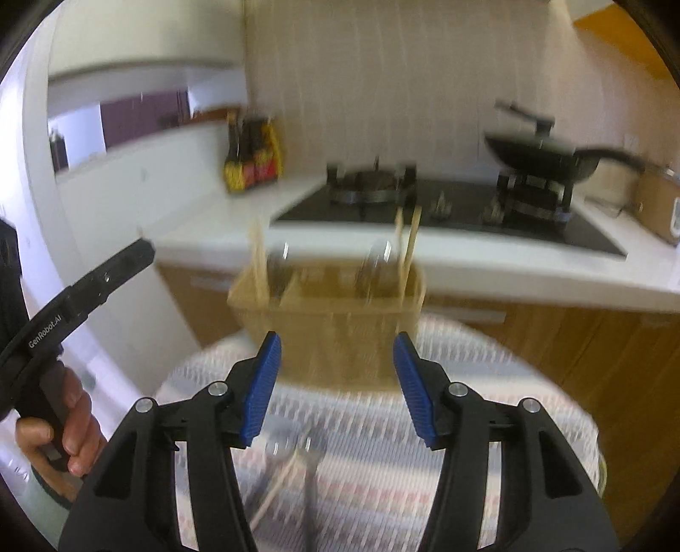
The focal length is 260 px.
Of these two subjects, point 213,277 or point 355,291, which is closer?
point 355,291

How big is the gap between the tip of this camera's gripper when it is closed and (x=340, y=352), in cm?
12.8

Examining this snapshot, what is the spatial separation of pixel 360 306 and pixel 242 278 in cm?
13.8

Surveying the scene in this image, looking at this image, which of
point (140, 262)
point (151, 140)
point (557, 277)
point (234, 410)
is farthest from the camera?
point (151, 140)

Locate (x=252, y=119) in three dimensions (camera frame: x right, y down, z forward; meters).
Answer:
(-0.287, -0.521, 0.720)

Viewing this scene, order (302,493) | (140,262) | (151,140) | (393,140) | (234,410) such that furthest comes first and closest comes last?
1. (393,140)
2. (151,140)
3. (302,493)
4. (140,262)
5. (234,410)

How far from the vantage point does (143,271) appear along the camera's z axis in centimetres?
52.7

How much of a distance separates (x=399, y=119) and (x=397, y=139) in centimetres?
7.0

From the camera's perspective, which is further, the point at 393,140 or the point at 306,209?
the point at 393,140

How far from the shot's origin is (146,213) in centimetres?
51.6

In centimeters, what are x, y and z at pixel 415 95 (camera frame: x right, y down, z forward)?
(24.2, -57.1, 65.8)

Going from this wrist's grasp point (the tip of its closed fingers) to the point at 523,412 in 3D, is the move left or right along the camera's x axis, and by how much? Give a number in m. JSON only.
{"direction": "right", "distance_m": 0.057}

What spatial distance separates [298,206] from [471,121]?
24.40 inches

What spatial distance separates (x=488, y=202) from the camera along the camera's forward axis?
1.597ft

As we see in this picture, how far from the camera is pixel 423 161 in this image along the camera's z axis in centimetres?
77.5

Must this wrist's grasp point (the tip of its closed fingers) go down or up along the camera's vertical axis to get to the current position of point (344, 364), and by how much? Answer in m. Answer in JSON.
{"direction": "down", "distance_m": 0.055}

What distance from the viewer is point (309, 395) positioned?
297 mm

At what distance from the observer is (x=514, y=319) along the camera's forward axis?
13.47 inches

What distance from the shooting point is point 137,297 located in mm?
513

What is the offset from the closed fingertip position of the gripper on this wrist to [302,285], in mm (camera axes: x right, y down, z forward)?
(-42, -26, 165)

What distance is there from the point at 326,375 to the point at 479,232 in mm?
311

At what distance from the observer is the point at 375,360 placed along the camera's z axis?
252 mm

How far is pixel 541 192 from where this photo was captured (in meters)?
0.44

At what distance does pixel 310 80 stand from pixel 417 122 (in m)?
0.40

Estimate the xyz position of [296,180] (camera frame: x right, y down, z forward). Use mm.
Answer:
(-145, -328, 844)

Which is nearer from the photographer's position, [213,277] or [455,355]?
[455,355]

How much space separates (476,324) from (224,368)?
38.9 cm
